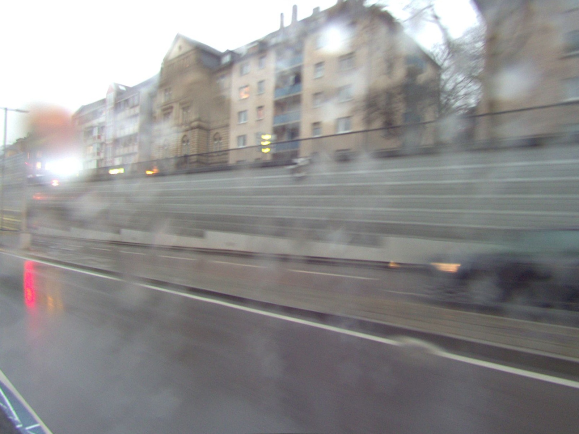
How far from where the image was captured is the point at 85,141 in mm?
71350

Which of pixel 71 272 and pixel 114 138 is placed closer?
pixel 71 272

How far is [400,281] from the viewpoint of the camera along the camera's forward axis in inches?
546

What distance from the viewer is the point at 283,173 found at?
18.1 m

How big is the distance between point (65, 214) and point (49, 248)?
1734cm

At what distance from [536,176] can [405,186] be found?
4.16m

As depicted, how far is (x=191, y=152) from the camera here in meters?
47.0

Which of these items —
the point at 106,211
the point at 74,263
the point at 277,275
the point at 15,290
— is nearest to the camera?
the point at 15,290

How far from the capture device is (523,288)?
18.7ft

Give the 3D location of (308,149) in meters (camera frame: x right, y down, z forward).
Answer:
(1.86, -6.51, 35.88)

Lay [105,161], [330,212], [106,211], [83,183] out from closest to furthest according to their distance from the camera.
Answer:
1. [330,212]
2. [106,211]
3. [83,183]
4. [105,161]

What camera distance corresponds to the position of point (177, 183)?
81.2ft

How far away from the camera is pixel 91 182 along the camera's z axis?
34587 mm

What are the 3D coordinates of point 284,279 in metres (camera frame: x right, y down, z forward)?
(-0.21, 3.00, 17.70)

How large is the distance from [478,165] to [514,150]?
111 cm

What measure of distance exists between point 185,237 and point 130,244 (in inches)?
306

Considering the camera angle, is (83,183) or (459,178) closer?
(459,178)

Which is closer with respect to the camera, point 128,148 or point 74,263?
point 74,263

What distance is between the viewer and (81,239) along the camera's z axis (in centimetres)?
3612

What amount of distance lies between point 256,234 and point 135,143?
46149 millimetres

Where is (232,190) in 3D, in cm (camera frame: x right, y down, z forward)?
(-327, -151, 2083)

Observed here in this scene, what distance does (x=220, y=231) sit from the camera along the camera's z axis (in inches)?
841

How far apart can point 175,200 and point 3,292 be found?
17.2m
